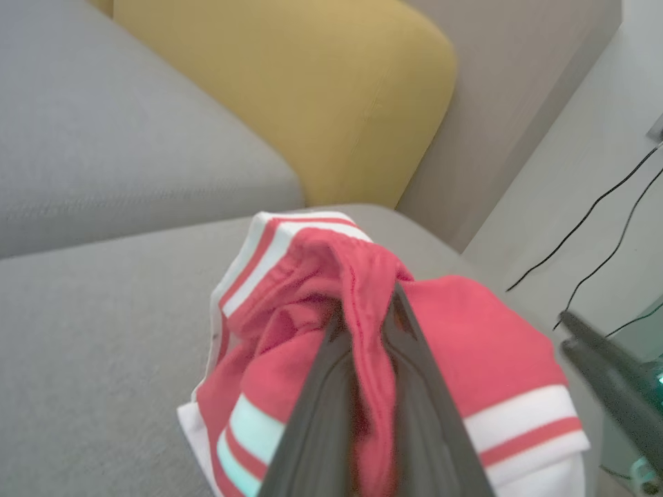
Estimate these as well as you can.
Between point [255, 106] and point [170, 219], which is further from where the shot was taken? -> Point [255, 106]
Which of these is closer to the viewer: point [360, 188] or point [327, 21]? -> Point [327, 21]
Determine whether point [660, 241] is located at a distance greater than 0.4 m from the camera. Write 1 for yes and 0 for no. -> 1
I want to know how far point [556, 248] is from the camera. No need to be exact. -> 0.93 m
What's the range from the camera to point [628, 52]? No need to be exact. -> 0.72 m
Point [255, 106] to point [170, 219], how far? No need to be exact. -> 0.36 m
